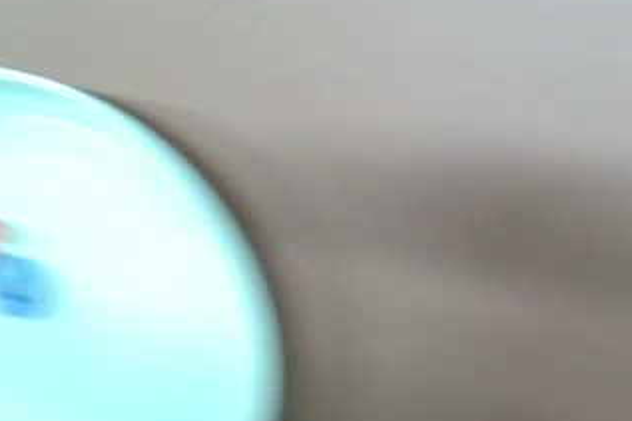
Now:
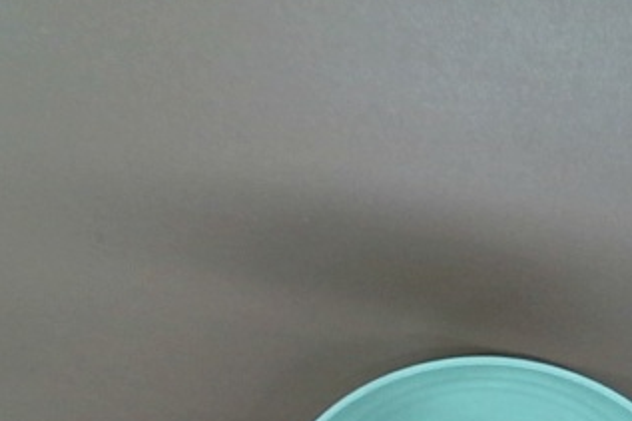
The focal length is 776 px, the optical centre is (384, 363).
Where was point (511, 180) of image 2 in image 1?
out of view
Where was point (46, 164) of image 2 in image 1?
out of view
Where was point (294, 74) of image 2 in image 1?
out of view
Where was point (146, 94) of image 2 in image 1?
out of view
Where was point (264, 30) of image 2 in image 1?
out of view
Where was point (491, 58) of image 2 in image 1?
out of view
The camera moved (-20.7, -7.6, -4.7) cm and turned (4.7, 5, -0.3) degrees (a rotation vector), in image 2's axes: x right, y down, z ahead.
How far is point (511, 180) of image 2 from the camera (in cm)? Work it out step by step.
Same point in image 1: out of view, so can't triangulate
Depth by eye ~ 30.7 cm
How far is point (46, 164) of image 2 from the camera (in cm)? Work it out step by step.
Same point in image 1: out of view, so can't triangulate
Depth by eye ~ 32.8 cm
